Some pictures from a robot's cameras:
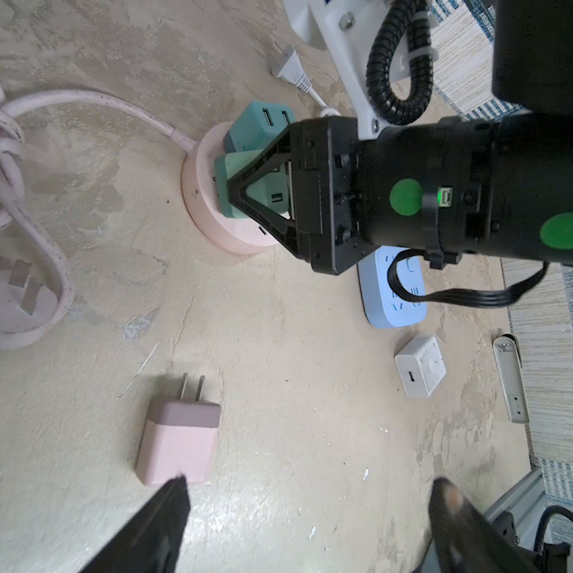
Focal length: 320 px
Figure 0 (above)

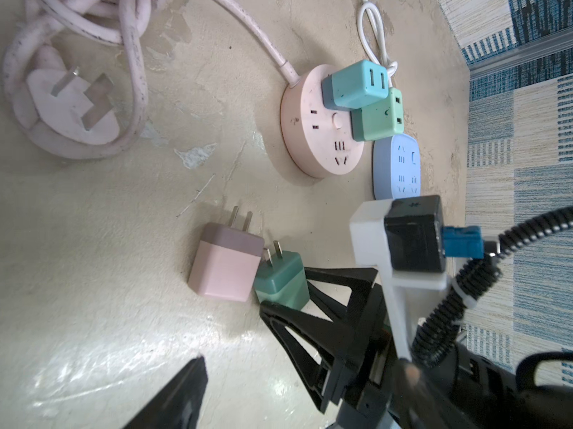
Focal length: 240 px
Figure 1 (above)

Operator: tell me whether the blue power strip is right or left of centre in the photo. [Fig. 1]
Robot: right
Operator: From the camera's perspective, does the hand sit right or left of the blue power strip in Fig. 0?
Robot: left
